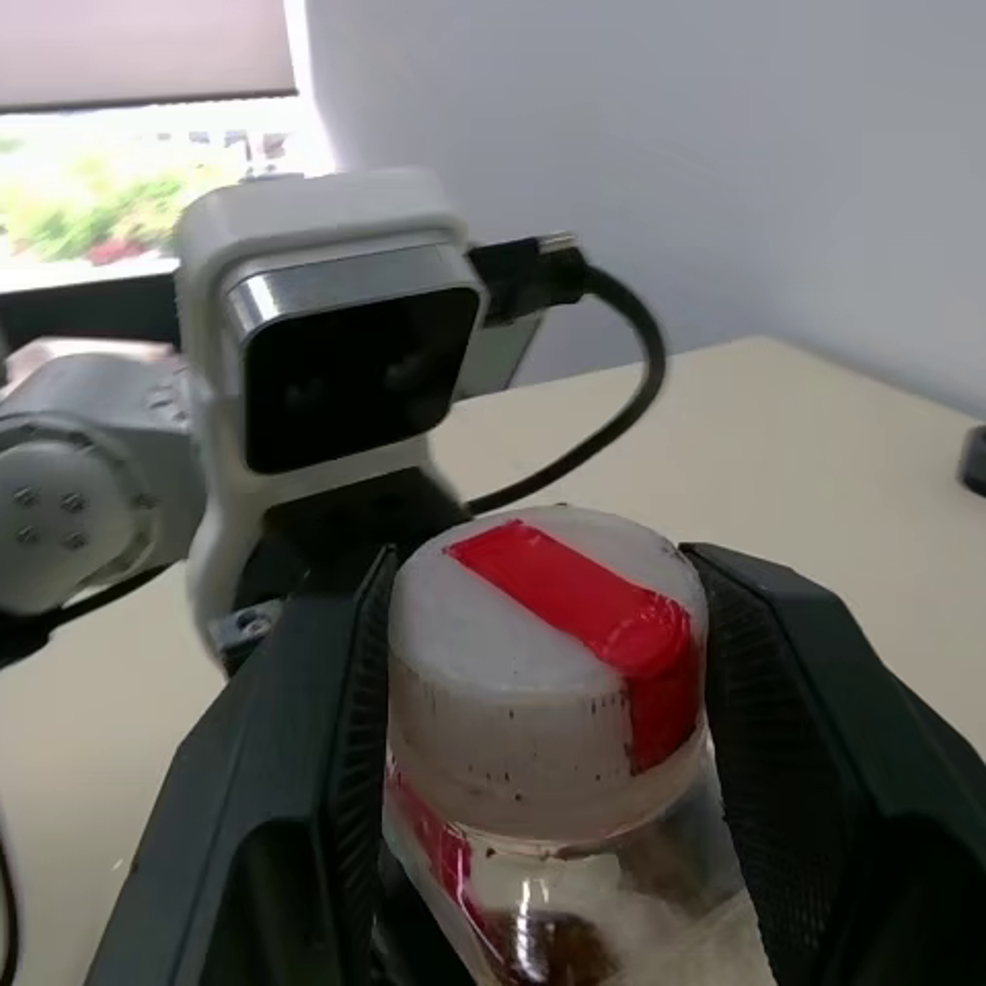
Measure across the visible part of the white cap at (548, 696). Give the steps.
Actual size ≈ 3.9 cm
Endpoints: (548, 508), (548, 841)
Size in the image = 841 - 508 = 333 px
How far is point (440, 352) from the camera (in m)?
0.14
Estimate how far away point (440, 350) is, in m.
0.14
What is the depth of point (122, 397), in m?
0.22
